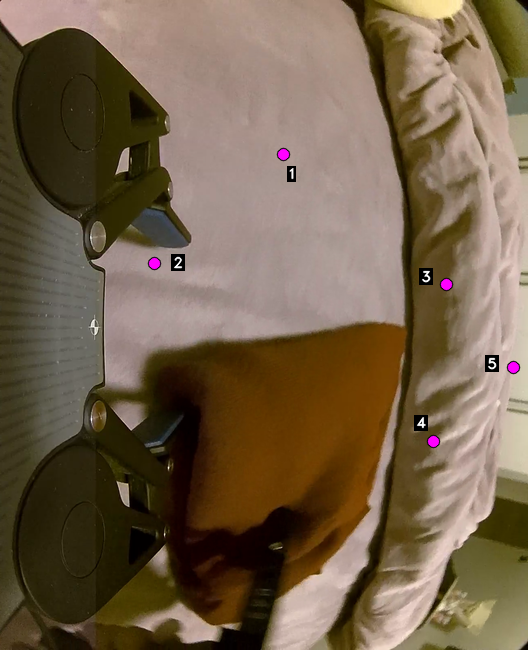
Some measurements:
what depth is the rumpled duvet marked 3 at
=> 33.2 cm
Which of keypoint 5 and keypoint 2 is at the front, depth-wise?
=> keypoint 2
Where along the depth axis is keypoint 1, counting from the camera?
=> 22.7 cm
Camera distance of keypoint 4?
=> 34.5 cm
